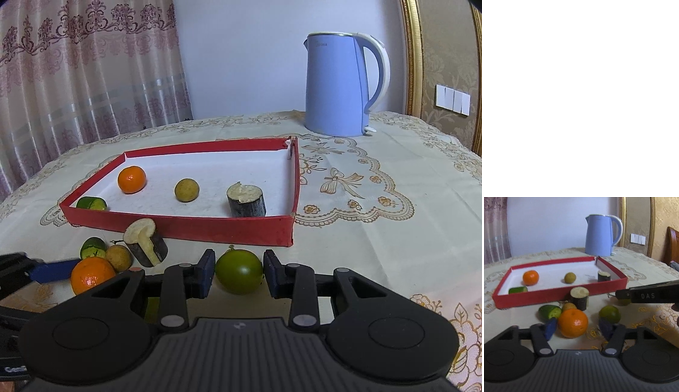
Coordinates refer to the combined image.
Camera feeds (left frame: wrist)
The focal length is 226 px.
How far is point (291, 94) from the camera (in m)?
1.031
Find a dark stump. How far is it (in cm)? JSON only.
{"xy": [247, 200], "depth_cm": 21.2}
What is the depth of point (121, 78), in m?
0.923
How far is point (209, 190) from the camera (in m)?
0.296
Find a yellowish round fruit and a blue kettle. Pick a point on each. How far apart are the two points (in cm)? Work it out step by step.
Yellowish round fruit: pixel (187, 190), depth ≈ 26.7 cm
Blue kettle: pixel (340, 84), depth ≈ 38.3 cm
Difference across the image ≈ 35.0 cm
Depth difference = 38.3 − 26.7 = 11.6 cm
Distance = √(difference across the image² + depth difference²) = √(35.0² + 11.6²) = 36.9 cm
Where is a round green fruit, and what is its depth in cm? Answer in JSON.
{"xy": [239, 271], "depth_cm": 13.1}
